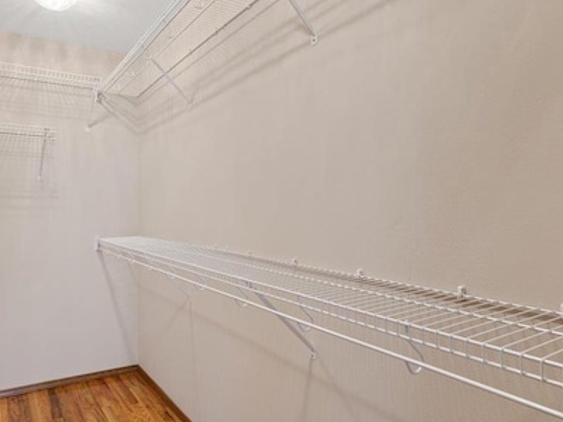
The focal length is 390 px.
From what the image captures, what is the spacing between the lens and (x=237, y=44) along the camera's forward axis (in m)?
1.71

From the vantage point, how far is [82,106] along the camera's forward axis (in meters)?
2.59

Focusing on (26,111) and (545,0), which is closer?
(545,0)

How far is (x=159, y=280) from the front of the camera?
2.48 m

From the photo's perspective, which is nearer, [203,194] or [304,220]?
[304,220]

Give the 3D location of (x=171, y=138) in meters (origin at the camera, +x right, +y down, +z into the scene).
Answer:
(-0.70, -0.45, 2.34)

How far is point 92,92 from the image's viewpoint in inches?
103

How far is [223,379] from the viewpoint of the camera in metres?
1.84

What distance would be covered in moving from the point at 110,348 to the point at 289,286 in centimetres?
215

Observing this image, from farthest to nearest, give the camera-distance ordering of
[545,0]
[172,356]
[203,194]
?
[172,356], [203,194], [545,0]

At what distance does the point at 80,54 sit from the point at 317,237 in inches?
92.4

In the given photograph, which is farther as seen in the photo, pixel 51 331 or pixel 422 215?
pixel 51 331

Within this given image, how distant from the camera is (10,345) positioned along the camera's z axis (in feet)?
7.68

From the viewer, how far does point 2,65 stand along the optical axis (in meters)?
2.21

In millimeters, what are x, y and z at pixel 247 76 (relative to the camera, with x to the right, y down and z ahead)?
(-157, -576, 1647)

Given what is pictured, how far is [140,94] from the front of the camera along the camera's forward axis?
9.17ft

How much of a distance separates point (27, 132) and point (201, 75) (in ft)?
4.28

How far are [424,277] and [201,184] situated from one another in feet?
4.15

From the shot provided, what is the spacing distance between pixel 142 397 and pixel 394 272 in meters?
2.11

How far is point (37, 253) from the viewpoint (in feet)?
7.97

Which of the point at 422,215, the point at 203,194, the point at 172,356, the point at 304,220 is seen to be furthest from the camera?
the point at 172,356

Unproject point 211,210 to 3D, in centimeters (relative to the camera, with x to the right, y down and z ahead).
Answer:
(-36, 0, 190)

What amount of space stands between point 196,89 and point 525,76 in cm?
156
